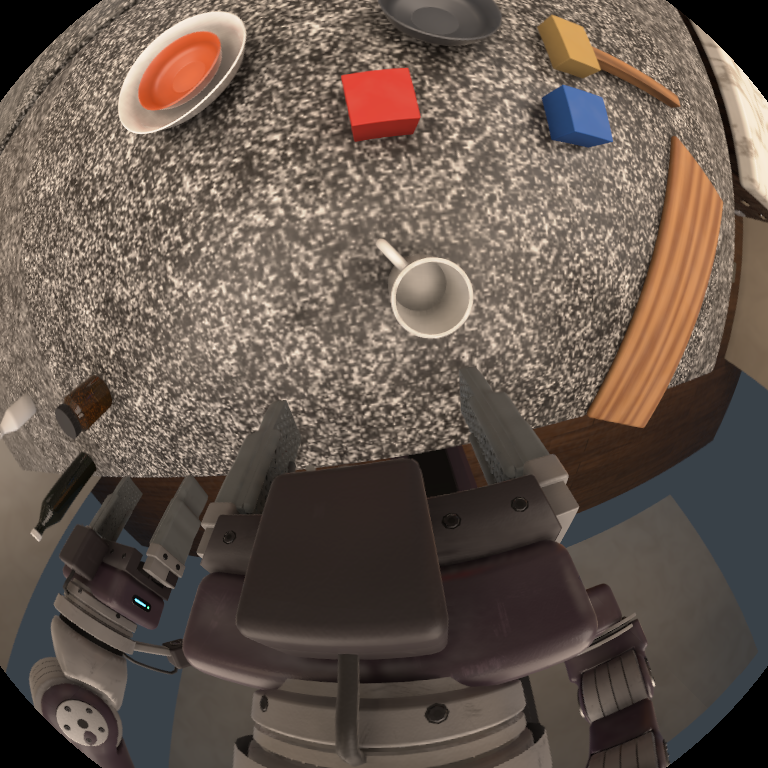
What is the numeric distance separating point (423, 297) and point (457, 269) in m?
0.098

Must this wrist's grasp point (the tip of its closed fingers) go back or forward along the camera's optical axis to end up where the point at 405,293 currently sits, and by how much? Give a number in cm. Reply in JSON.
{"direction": "forward", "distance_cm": 18.1}

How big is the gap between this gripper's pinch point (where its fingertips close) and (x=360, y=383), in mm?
249

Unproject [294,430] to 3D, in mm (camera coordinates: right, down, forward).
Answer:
(-51, 26, 157)

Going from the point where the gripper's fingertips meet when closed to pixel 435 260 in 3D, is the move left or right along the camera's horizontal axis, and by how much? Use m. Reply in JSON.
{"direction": "right", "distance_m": 0.052}

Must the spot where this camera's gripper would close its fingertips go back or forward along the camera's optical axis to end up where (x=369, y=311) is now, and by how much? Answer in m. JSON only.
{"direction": "forward", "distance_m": 0.197}

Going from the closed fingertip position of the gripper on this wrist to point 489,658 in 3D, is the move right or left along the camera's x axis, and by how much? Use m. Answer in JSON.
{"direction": "right", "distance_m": 0.024}

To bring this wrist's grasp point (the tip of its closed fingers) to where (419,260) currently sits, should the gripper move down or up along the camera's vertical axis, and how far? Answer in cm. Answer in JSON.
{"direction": "up", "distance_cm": 12.4}

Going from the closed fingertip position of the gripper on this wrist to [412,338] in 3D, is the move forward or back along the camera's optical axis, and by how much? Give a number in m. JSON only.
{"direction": "forward", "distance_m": 0.217}

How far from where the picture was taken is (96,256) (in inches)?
10.48

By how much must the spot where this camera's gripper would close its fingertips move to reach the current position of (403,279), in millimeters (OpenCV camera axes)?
(28, -138, 173)

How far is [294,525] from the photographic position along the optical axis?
44mm

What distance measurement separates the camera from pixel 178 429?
435mm

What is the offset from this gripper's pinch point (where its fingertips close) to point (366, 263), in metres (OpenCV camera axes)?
(-0.016, -0.157, 0.167)

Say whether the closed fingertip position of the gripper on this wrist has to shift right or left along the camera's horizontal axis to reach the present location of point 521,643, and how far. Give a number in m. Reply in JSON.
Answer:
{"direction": "right", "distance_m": 0.030}

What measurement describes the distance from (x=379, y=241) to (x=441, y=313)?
4.39 inches

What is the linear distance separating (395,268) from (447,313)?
0.076 metres

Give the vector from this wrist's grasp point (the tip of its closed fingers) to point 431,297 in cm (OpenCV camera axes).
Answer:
(6.4, -11.9, 18.5)

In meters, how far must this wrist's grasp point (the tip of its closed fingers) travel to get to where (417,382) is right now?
0.256

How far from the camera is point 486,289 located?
0.344 m
